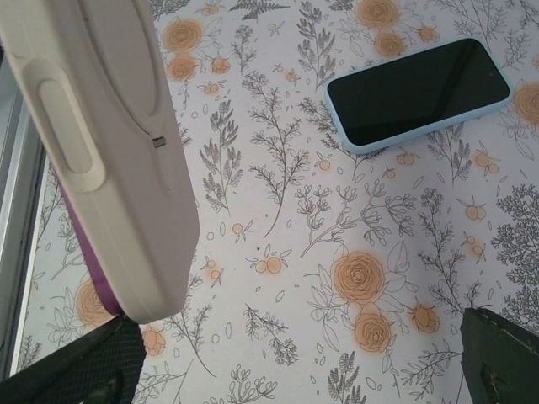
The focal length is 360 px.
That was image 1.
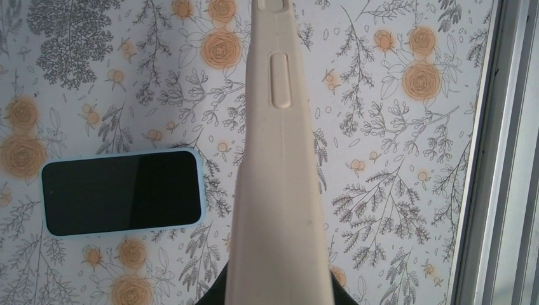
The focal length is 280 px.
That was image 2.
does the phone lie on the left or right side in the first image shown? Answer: Right
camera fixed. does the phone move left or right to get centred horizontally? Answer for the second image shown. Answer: Right
